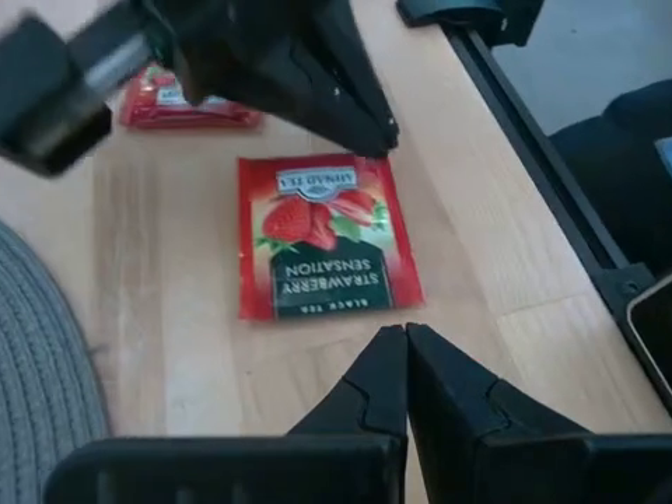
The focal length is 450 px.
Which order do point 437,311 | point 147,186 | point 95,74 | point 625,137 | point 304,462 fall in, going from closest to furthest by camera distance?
point 304,462
point 95,74
point 437,311
point 147,186
point 625,137

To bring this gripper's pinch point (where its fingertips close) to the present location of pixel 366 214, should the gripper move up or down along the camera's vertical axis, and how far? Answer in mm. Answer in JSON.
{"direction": "up", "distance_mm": 35}

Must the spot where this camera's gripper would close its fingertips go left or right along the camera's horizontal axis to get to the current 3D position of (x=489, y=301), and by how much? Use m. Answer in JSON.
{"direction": "right", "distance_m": 0.043}

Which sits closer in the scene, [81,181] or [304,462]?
[304,462]

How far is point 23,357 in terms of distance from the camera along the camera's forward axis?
0.520ft

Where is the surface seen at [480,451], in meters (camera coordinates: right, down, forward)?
(0.019, 0.026, 0.057)

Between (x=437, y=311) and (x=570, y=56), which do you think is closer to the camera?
(x=437, y=311)

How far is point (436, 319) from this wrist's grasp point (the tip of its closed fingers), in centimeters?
6.1

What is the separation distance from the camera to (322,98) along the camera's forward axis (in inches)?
6.37

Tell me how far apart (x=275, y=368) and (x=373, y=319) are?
0.128 feet

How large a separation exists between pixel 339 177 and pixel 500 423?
0.490 ft

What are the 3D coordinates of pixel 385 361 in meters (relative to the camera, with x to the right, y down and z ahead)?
(0.009, 0.020, 0.082)

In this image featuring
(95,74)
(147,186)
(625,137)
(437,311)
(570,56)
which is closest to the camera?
(95,74)

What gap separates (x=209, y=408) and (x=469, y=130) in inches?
6.53

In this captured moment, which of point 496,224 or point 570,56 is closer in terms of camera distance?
point 496,224

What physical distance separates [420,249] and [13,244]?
160 millimetres

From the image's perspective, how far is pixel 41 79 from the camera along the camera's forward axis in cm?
13.1

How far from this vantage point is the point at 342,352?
160mm

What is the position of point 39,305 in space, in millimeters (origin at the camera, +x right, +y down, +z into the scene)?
(-107, 20, 168)

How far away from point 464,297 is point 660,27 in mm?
1885

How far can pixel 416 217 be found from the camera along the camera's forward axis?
189 millimetres

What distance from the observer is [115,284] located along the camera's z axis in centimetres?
17.3

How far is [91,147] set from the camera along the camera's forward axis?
5.74 inches

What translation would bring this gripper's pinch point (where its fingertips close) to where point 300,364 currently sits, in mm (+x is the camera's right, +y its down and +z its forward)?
(-28, 19, 49)

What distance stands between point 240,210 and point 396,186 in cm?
6.7

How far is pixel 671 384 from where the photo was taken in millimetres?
139

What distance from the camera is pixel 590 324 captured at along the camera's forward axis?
0.540 ft
